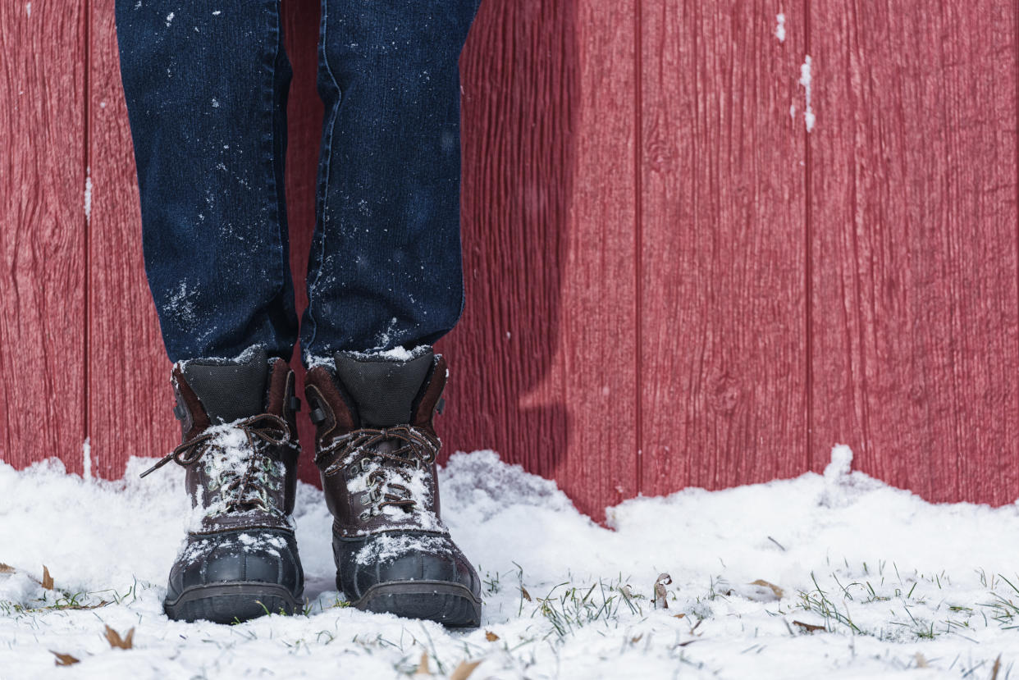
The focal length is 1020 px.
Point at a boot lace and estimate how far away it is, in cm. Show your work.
Position in the image: (253, 462)
Edges: (139, 475), (289, 439)
Size in the image = √((289 − 139)² + (475 − 439)²) = 154 px
Actual size ≈ 12.5 cm
Depth = focal length × actual size / size in the image = 1020 × 12.5 / 154 = 82.8 cm
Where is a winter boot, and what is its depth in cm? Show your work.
Position in the image: (388, 487)
Edges: (358, 355), (419, 618)
Size in the image = √((419 − 358)² + (618 − 355)²) = 270 px
Actual size ≈ 22.3 cm
Depth = focal length × actual size / size in the image = 1020 × 22.3 / 270 = 84.2 cm
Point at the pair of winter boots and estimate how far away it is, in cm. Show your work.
Position in the image: (354, 490)
Edges: (180, 447), (476, 572)
Size in the image = √((476 − 180)² + (572 − 447)²) = 321 px
Actual size ≈ 26.1 cm
Depth = focal length × actual size / size in the image = 1020 × 26.1 / 321 = 82.9 cm
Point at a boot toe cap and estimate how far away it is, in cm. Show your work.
Position in the image: (409, 577)
Edges: (336, 557), (480, 595)
Size in the image = √((480 − 336)² + (595 − 557)²) = 149 px
Actual size ≈ 11.4 cm
Depth = focal length × actual size / size in the image = 1020 × 11.4 / 149 = 78.0 cm
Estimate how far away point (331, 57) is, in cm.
85.5
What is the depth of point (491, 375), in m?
1.046
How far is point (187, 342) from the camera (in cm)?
84.2
